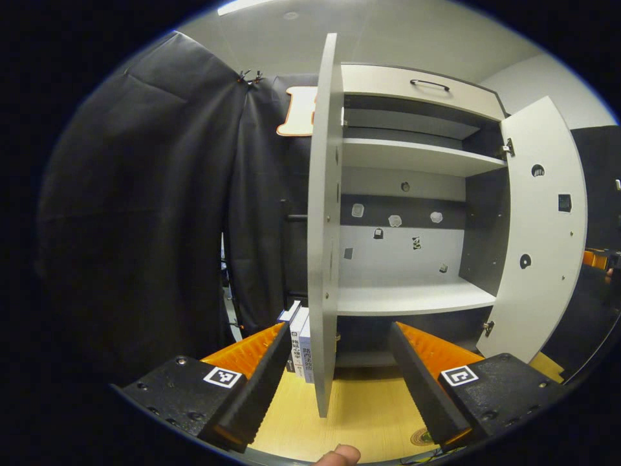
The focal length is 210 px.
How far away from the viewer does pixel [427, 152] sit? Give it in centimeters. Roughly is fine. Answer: In this image, the depth of pixel [427, 152] is roughly 41 centimeters.
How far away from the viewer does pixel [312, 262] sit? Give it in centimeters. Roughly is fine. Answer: In this image, the depth of pixel [312, 262] is roughly 18 centimeters.
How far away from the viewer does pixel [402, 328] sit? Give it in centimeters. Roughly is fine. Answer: In this image, the depth of pixel [402, 328] is roughly 12 centimeters.
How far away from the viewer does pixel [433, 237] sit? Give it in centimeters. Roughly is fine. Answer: In this image, the depth of pixel [433, 237] is roughly 64 centimeters.
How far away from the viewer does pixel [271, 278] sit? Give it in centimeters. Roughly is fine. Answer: In this image, the depth of pixel [271, 278] is roughly 83 centimeters.
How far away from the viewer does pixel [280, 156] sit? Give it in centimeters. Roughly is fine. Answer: In this image, the depth of pixel [280, 156] is roughly 77 centimeters.
